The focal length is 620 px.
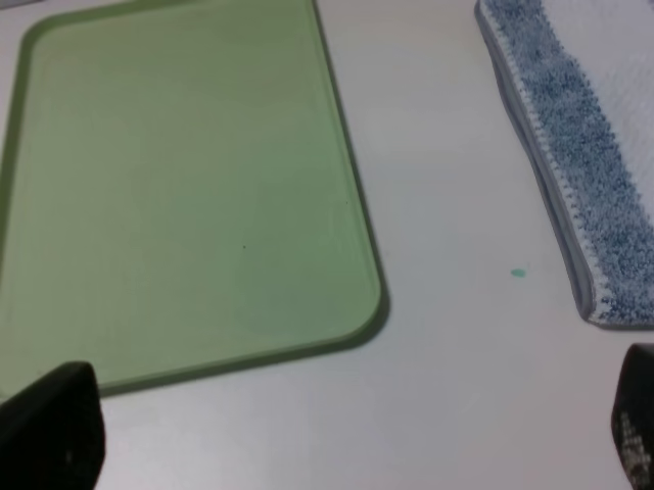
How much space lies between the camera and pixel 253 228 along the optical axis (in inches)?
17.06

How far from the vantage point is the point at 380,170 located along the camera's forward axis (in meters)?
0.454

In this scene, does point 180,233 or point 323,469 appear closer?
point 323,469

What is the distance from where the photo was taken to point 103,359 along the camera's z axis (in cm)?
38.9

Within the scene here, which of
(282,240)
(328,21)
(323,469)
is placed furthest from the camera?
(328,21)

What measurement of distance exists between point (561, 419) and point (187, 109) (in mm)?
354

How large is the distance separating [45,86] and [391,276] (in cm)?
34.6

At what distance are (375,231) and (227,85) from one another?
0.626 feet

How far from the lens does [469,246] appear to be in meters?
0.412

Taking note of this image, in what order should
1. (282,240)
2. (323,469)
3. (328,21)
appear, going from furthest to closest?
(328,21) → (282,240) → (323,469)

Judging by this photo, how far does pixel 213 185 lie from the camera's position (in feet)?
1.501

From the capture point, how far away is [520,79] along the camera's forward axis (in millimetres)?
458

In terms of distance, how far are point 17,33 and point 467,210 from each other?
0.446m

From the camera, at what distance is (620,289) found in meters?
0.372

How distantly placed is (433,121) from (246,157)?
14.5cm

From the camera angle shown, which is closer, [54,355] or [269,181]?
[54,355]

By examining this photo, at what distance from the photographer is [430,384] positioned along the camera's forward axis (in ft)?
1.191

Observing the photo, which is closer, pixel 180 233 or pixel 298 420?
pixel 298 420

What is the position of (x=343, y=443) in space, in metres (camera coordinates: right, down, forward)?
(0.010, 0.112, 0.349)

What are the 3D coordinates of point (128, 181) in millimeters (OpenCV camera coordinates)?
(-148, -46, 467)

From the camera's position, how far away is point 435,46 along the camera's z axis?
0.521 m

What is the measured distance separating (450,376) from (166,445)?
0.552 ft

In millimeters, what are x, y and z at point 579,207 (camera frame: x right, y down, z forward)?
(165, -23, 408)
